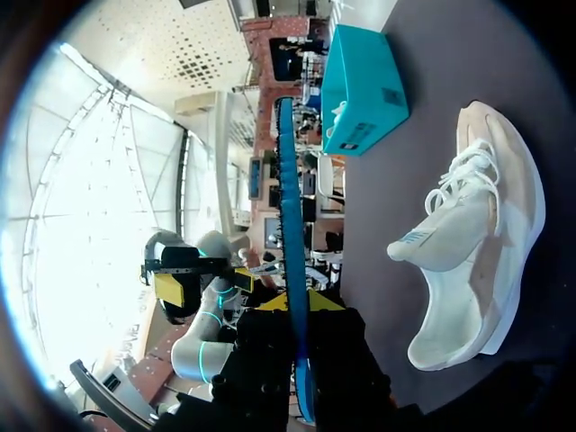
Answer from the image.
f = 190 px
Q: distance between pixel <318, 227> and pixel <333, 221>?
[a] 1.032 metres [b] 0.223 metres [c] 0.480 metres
b
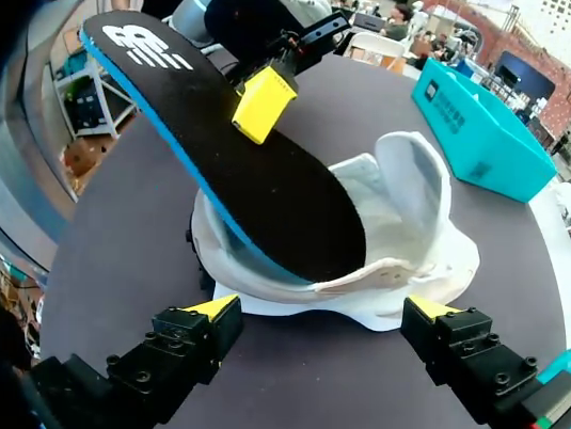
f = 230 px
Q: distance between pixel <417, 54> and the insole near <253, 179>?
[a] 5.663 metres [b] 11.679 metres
a
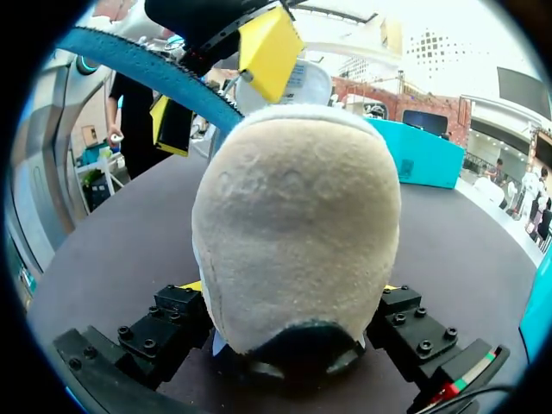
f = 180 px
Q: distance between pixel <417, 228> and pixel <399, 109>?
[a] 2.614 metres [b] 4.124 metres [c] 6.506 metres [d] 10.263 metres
c
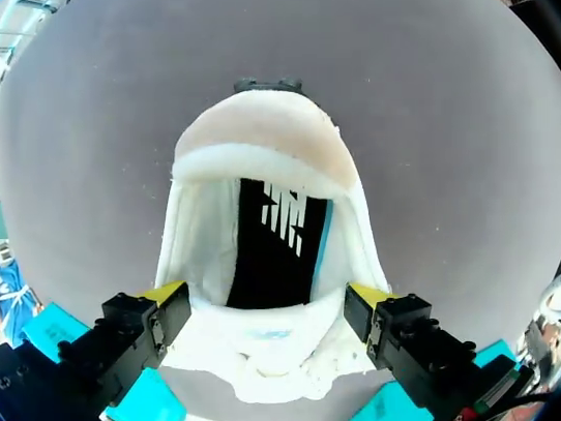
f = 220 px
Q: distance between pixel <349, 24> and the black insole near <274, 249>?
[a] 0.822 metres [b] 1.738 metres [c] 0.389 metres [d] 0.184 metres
d
